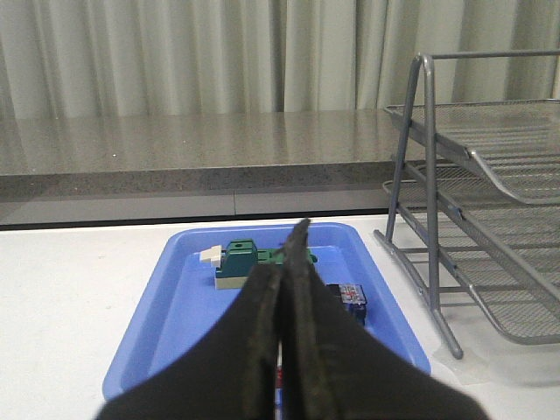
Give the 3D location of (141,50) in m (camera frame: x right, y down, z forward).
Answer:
(-0.400, -0.402, 1.237)

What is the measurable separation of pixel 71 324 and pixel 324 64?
3.208 ft

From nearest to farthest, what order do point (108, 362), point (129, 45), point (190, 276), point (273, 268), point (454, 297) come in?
point (273, 268), point (108, 362), point (454, 297), point (190, 276), point (129, 45)

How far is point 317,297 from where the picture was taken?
92mm

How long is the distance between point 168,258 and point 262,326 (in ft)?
1.61

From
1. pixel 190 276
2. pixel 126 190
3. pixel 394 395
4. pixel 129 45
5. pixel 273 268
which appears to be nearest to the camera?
pixel 394 395

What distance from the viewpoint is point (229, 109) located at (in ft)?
4.13

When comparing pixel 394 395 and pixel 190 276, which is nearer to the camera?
pixel 394 395

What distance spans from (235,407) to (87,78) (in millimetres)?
1357

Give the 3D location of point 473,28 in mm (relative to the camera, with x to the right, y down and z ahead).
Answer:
(561, -471, 1257)

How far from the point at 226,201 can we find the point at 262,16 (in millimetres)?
663

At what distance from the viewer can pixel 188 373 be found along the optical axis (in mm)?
66

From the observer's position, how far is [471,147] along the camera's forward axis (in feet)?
1.22

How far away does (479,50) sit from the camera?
4.172 ft

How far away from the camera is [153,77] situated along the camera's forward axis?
1.25 meters

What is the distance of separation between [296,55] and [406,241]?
770 millimetres

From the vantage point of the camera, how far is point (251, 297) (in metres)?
0.10

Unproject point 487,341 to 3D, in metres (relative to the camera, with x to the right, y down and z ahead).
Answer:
(0.202, 0.148, 0.423)

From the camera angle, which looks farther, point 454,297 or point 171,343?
point 454,297

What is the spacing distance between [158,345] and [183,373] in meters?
0.39

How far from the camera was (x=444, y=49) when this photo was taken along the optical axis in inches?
48.64

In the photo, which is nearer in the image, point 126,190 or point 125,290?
point 125,290

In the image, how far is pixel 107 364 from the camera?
0.41m
